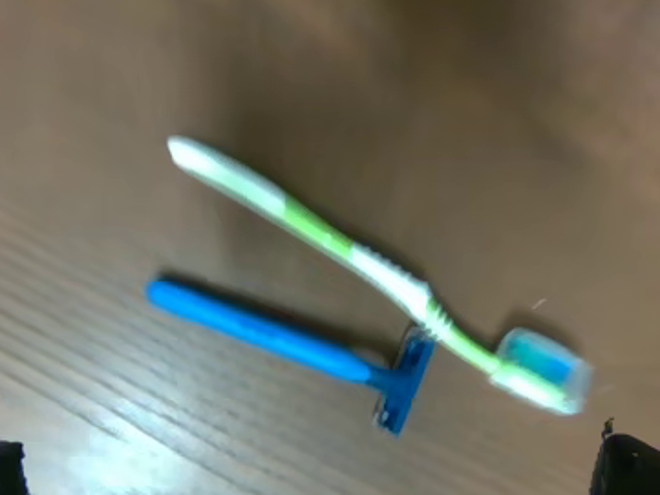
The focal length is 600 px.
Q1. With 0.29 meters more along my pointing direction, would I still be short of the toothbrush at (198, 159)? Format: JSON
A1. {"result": false}

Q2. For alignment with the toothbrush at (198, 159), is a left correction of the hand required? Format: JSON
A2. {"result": true}

